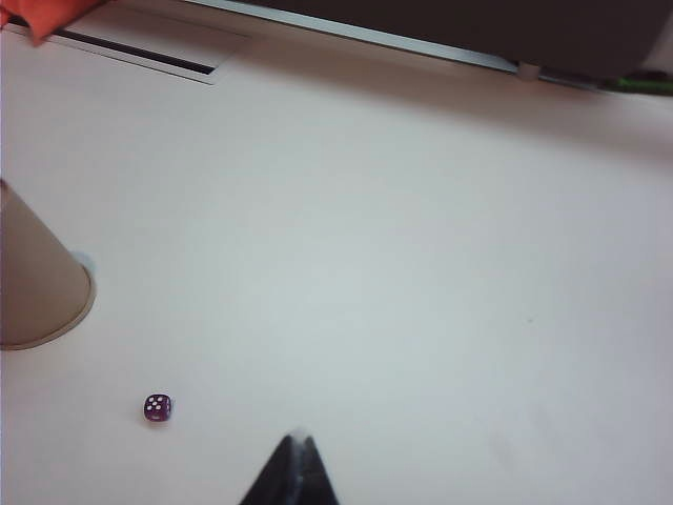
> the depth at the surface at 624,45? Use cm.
45.8 centimetres.
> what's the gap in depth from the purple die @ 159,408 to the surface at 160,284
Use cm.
6.9 centimetres.
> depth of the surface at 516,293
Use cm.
34.3 centimetres.
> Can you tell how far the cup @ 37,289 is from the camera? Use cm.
29.1 centimetres.
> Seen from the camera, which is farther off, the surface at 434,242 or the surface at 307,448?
The surface at 434,242.
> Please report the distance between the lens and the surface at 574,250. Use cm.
37.0 centimetres.
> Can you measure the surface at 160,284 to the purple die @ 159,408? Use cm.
9.9 centimetres.
